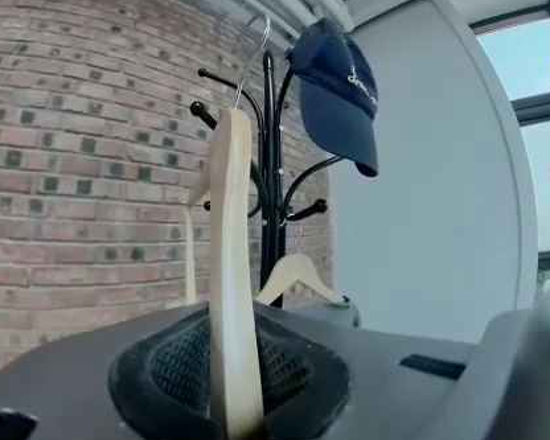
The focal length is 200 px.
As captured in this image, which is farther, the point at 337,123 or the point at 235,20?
the point at 235,20

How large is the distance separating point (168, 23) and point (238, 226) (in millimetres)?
1010

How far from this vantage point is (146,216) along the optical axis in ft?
1.62

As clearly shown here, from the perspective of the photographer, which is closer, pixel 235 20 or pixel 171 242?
pixel 171 242

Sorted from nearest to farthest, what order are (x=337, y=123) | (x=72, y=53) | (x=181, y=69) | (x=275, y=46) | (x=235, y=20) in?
(x=337, y=123) → (x=72, y=53) → (x=181, y=69) → (x=235, y=20) → (x=275, y=46)

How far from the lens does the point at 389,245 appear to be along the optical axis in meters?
1.17

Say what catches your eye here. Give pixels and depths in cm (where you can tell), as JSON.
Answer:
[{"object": "hanger", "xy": [230, 251]}, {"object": "black coat rack", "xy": [273, 184], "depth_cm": 39.9}]

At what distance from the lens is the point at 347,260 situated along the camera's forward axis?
4.333 ft

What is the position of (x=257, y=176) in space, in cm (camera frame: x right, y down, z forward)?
(-3.2, -8.1, 36.8)

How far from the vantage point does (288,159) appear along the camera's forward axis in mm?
1041

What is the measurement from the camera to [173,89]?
561mm

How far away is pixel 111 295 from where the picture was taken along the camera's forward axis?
40.8cm

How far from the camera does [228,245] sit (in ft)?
0.29

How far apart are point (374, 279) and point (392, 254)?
182 millimetres

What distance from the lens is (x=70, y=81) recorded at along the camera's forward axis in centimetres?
29.8

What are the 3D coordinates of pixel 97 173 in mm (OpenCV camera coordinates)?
(-463, -120, 386)

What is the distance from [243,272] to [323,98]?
0.24 meters

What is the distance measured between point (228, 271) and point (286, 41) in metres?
1.64
